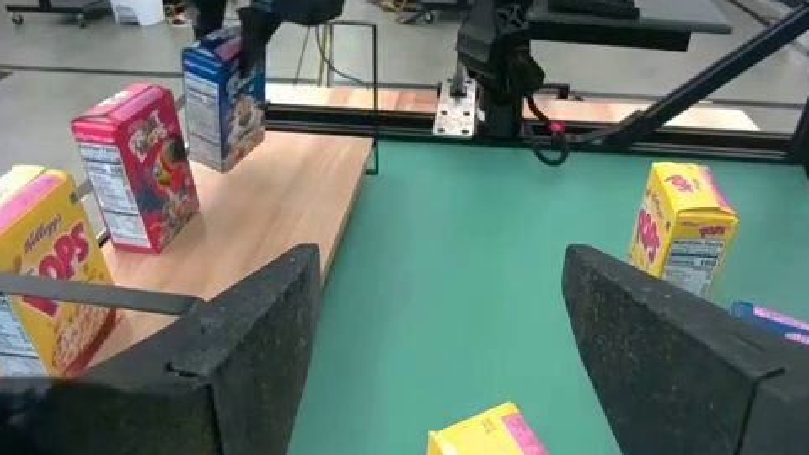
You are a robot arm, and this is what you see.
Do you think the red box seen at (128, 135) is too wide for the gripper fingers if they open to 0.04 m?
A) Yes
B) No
A)
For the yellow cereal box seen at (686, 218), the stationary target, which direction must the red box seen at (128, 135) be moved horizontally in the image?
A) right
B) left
A)
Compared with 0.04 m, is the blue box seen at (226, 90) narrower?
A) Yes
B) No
B)
